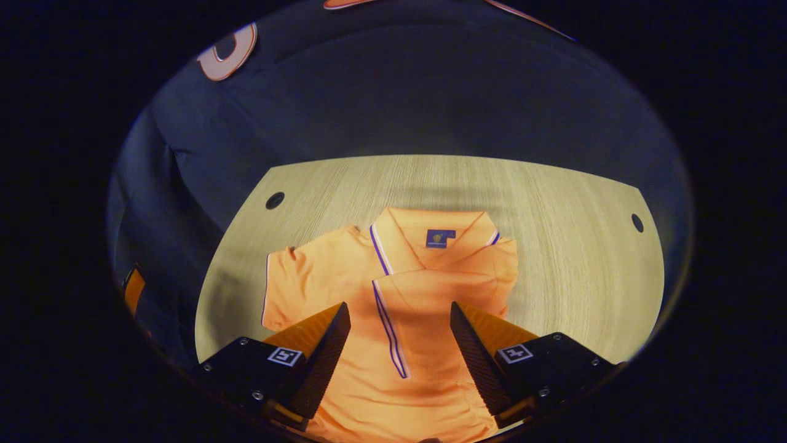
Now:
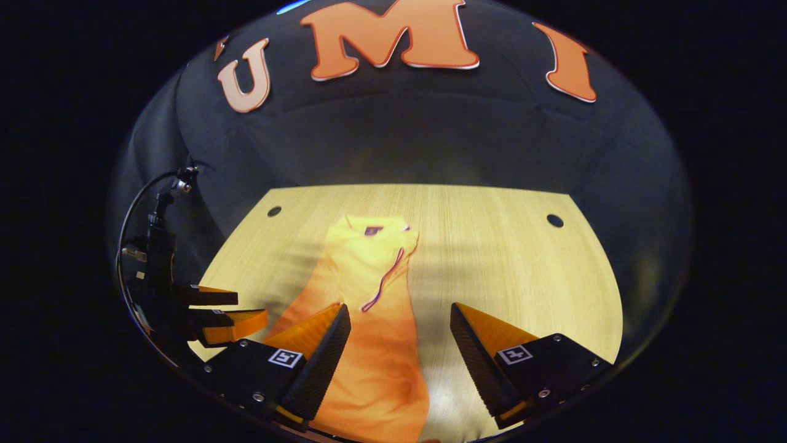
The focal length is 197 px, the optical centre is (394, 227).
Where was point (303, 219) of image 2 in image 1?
[318, 208]
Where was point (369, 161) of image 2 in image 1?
[417, 122]
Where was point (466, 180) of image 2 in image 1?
[546, 159]
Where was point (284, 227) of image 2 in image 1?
[291, 221]
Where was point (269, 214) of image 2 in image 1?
[269, 205]
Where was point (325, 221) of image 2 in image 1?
[355, 217]
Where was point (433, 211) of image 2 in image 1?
[518, 202]
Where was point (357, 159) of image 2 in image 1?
[397, 119]
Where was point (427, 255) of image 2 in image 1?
[524, 279]
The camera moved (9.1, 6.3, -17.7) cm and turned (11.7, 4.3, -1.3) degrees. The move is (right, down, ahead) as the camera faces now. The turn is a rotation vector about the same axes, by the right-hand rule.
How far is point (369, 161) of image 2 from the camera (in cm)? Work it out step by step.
In image 1: (417, 122)
Lens distortion: too large to triangulate
Depth: about 52.7 cm
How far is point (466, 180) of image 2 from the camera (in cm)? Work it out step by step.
In image 1: (546, 159)
Lens distortion: too large to triangulate
Depth: about 52.3 cm
